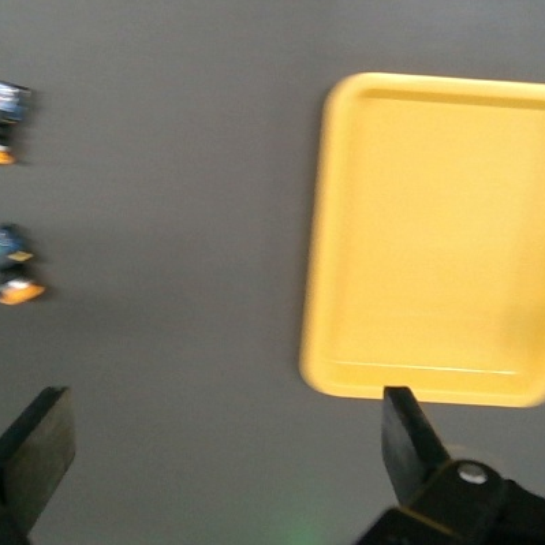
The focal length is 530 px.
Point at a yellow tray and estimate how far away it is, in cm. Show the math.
Pixel: (459, 200)
Opposite edges: (444, 400), (475, 81)
Span in pixels = sqrt((475 - 444)^2 + (400 - 81)^2) = 321 px
Actual span ≈ 33.1 cm
Depth = focal length * actual span / span in pixels = 530 * 33.1 / 321 = 54.7 cm
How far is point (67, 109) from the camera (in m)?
0.52
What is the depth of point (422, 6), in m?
0.49
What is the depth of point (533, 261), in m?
0.54
